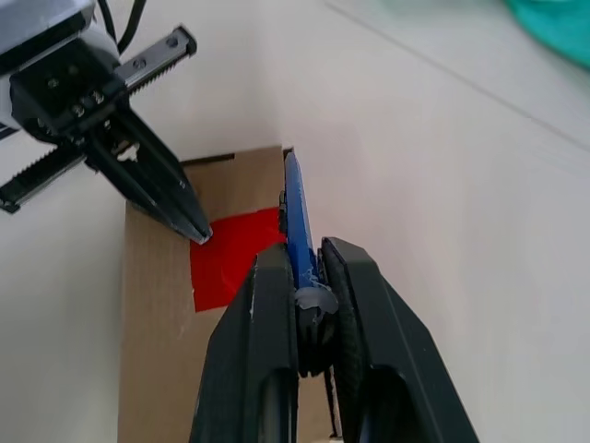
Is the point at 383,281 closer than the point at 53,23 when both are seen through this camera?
Yes

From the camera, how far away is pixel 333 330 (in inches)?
2.78

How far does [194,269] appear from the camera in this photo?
177mm

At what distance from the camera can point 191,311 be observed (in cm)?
16.9

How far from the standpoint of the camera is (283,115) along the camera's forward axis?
283mm

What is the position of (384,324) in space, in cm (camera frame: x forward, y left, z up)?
(6.3, -1.7, -1.8)

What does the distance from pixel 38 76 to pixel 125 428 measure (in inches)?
5.81

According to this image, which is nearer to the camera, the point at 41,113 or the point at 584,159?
the point at 41,113

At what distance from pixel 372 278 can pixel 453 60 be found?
28.6 cm

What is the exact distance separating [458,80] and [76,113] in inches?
10.55

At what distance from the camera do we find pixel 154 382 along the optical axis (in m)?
0.16

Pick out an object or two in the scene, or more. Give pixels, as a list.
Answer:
- tape (230, 258)

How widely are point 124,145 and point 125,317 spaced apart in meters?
0.08

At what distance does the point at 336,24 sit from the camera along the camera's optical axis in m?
0.32

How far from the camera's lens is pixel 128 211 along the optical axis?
190 millimetres

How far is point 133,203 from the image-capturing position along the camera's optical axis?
169mm

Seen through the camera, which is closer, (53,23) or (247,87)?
(53,23)

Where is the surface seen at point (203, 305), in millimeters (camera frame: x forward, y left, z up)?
(170, 41, -39)
